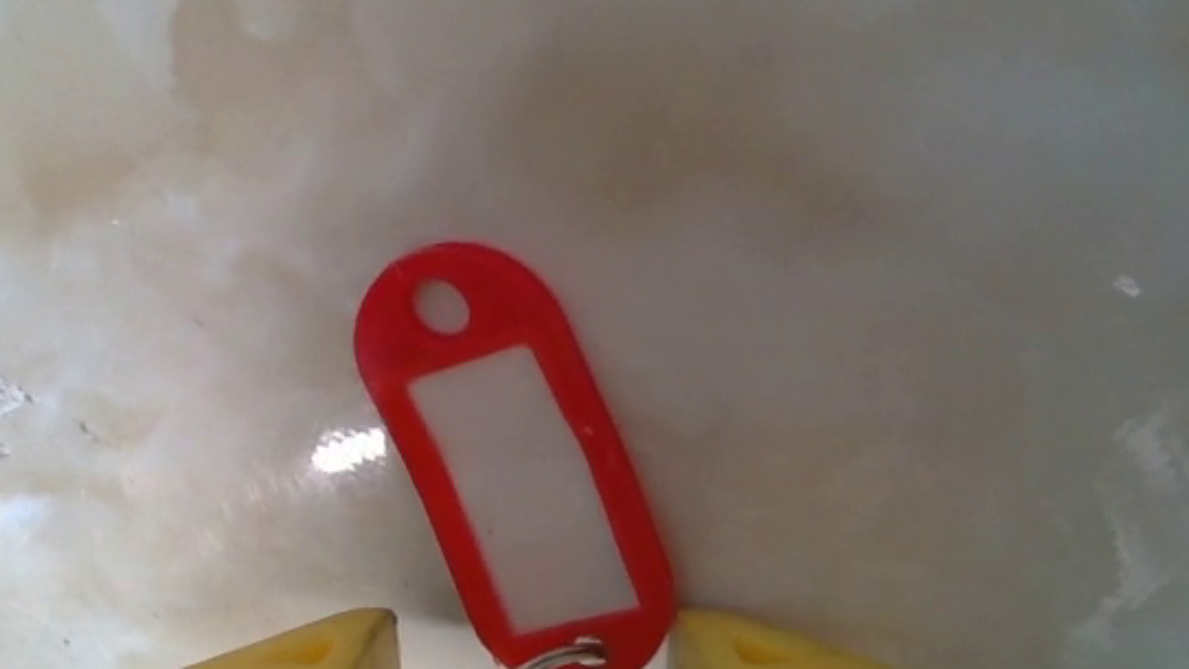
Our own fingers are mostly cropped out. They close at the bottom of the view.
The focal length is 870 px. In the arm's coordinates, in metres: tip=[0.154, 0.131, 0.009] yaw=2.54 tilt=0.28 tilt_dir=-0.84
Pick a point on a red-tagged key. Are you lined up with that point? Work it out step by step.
Red-tagged key: at (518, 470)
Spot straight below the gripper: (539, 637)
Gap right in the picture ≈ -0.003 m
Gap up in the picture ≈ 0.020 m
Picture right, in the arm's axes = (cos(yaw), sin(yaw)) = (cos(2.54), sin(2.54)) = (-0.824, 0.566)
Picture up, in the arm's axes = (-sin(yaw), cos(yaw)) = (-0.566, -0.824)
Move = gap right × picture right + gap up × picture up = -0.003 × (-0.824, 0.566) + 0.020 × (-0.566, -0.824) = (-0.009, -0.018) m
Target = tip + move = (0.154, 0.131) + (-0.009, -0.018) = (0.145, 0.113) m
Length of the move = √((-0.009)² + (-0.018)²) = 0.02012 m
Lined up (within 0.02 m)? 0.02012 ≥ 0.02, so no
